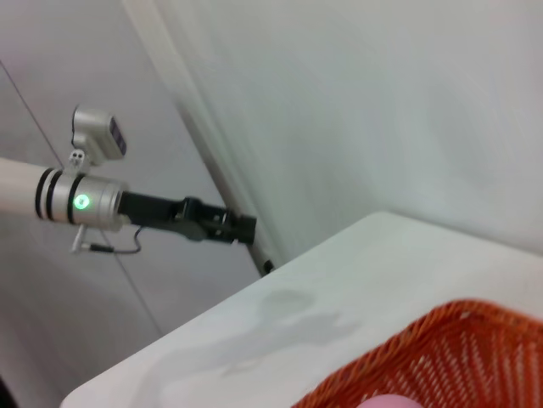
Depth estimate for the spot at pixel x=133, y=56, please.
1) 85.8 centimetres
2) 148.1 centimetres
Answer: 2
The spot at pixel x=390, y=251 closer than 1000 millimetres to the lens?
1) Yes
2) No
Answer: 1
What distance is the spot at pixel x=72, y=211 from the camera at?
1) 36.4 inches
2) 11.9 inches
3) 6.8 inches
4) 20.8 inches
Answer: 4
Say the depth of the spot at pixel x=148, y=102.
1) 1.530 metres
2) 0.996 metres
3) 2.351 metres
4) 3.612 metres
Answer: 1
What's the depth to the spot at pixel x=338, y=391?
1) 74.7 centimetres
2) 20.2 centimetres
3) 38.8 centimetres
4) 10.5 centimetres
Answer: 3
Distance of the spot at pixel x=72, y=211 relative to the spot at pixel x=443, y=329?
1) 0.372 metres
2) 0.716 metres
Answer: 1
